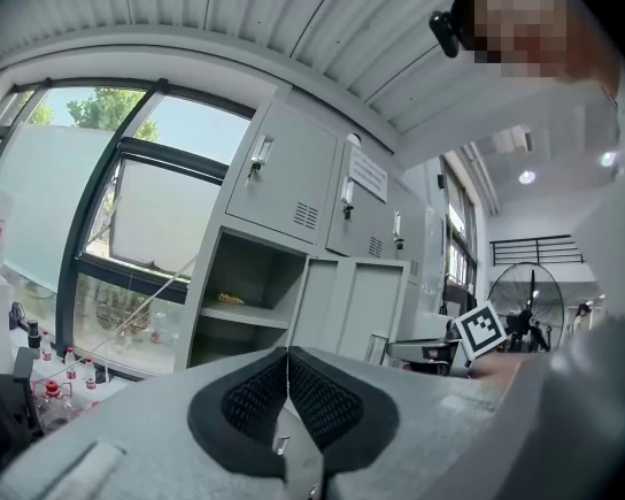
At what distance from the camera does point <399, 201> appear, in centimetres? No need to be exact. 74 cm.
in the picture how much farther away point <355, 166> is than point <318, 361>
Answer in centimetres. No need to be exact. 52 cm.
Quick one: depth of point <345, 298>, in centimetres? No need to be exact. 38 cm.
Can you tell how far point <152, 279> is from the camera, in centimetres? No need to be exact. 75 cm.
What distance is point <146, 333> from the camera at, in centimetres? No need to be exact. 80 cm.
